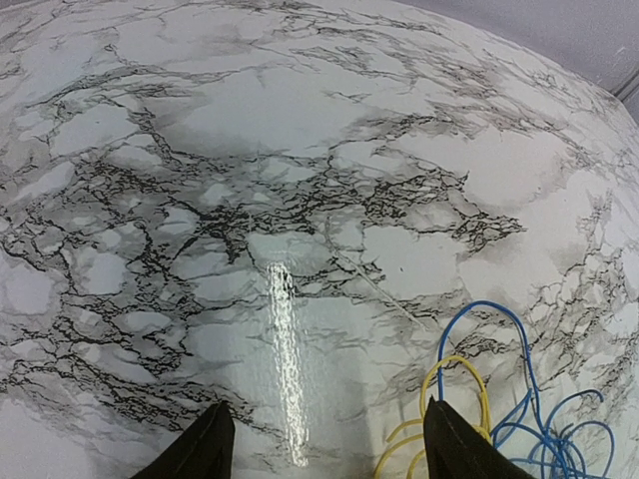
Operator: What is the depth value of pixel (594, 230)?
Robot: Approximately 236 mm
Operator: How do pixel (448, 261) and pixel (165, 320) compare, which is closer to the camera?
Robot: Pixel (165, 320)
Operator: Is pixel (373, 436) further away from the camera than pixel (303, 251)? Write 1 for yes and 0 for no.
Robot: 0
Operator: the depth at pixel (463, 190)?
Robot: Approximately 208 mm
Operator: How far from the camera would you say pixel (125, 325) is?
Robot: Approximately 127 mm
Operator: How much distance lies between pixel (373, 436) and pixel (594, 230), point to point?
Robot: Approximately 263 mm
